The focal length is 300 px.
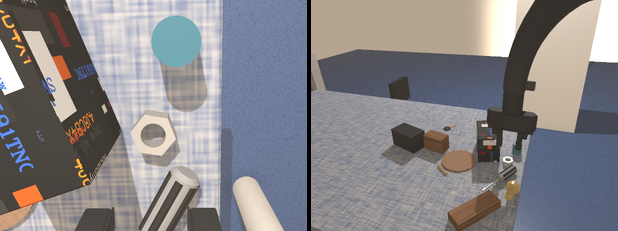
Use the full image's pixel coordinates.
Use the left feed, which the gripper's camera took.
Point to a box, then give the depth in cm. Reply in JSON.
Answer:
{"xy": [23, 89], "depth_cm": 12.2}

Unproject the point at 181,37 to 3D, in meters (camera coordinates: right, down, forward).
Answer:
(0.015, -0.041, 0.154)

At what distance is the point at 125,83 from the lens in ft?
0.643

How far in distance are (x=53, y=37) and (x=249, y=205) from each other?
0.818 m

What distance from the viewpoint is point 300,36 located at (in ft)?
2.810

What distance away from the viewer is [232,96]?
0.920 meters

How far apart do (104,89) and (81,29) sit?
41mm

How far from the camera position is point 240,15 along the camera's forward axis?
33.68 inches

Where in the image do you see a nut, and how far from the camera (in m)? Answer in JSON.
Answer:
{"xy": [149, 143], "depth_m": 0.197}

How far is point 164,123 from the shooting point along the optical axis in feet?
0.613

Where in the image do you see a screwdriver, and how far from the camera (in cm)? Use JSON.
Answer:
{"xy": [166, 211], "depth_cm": 19.3}

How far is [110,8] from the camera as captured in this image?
0.605 feet

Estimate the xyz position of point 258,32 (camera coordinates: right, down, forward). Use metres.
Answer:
(0.314, -0.246, 0.864)

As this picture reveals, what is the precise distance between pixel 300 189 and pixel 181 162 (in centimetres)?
94.2

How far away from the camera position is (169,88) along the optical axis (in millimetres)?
195

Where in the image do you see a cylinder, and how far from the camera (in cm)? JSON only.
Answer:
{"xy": [176, 41], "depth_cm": 15.5}

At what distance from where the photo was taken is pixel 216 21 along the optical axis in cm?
18.1

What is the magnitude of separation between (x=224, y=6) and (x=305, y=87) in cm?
35.9
